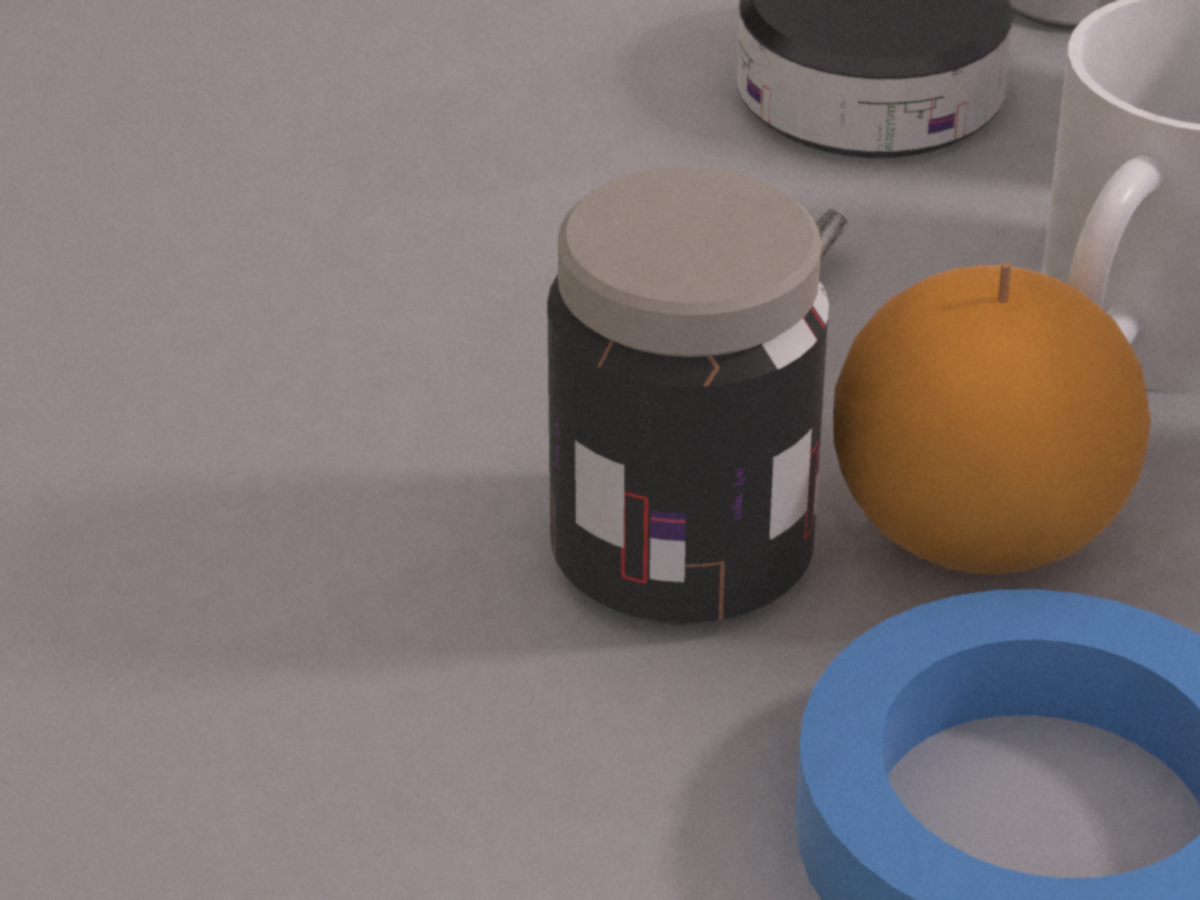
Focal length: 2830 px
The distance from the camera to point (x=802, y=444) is 26.6 inches.
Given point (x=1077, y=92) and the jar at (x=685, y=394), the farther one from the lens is point (x=1077, y=92).
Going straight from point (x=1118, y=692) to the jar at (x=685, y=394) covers 4.9 inches.
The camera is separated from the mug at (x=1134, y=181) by 28.5 inches.
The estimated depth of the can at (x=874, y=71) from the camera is 33.4 inches.
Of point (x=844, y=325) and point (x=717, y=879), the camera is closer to point (x=717, y=879).
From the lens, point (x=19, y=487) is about 29.2 inches away.
